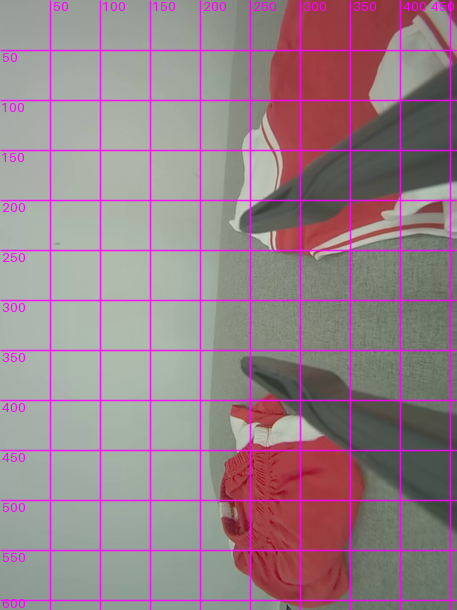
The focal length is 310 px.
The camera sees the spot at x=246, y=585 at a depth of 70.0 cm.
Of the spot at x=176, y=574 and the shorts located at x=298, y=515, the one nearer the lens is the shorts located at x=298, y=515.
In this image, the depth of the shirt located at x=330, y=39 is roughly 26.4 cm.
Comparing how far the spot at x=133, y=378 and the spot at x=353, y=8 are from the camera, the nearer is the spot at x=353, y=8.
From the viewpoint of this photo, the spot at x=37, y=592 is 53.5 cm away.
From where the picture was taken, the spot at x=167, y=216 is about 62.4 cm away.
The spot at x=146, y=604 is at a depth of 61.1 cm.
